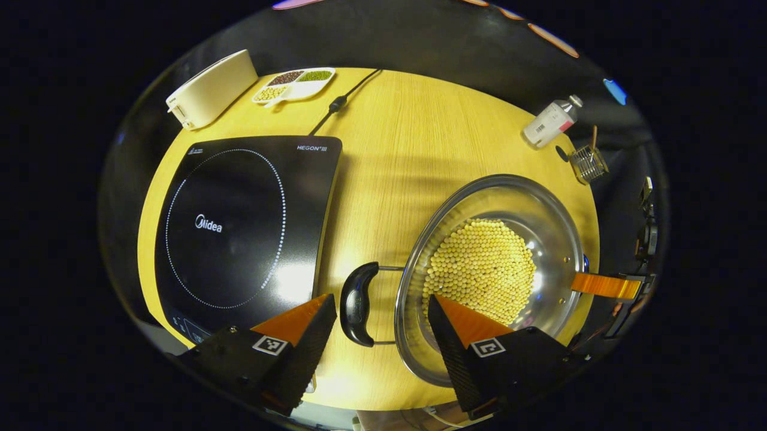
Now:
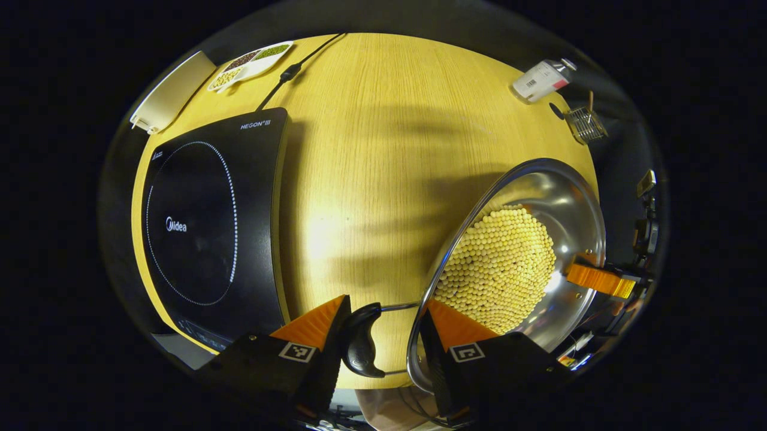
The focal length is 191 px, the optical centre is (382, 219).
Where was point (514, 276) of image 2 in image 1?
[495, 279]
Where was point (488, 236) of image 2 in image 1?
[469, 242]
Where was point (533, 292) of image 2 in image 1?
[516, 298]
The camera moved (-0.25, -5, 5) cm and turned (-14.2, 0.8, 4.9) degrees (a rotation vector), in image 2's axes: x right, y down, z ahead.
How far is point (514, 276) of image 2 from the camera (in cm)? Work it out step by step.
Match in image 1: (495, 279)
Lens distortion: too large to triangulate
Estimated depth ≈ 16.9 cm
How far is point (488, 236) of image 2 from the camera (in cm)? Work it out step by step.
Match in image 1: (469, 242)
Lens distortion: too large to triangulate
Estimated depth ≈ 16.9 cm
